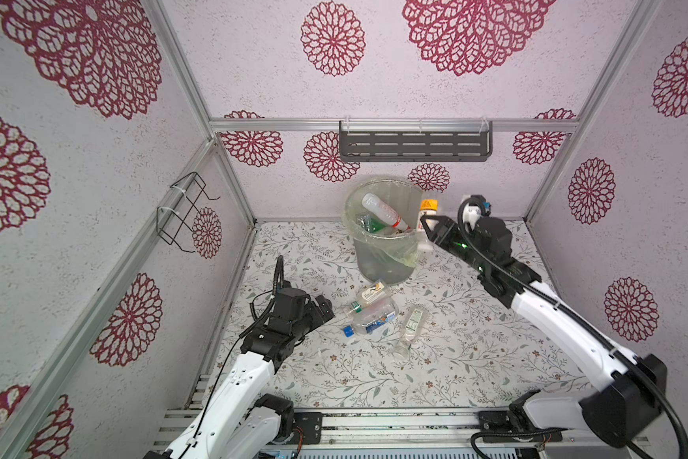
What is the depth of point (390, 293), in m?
1.006
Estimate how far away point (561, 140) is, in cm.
101.4
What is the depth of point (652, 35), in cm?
72.8
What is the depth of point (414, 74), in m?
0.849
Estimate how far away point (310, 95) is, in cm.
89.0
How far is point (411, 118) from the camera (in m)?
0.944
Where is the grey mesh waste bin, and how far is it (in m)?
(379, 267), 1.033 m
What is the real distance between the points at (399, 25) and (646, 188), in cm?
75.4
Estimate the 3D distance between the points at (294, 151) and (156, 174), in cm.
42.1
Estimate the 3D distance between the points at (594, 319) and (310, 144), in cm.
108.6
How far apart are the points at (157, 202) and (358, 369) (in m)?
0.696
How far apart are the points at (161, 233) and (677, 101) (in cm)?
124.2
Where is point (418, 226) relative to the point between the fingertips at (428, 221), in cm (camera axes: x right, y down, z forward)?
-2.8, 1.5, -2.0
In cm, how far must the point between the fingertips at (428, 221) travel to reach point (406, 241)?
9.4
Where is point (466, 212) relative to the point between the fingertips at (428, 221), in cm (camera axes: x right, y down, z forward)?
7.1, -1.2, -8.0
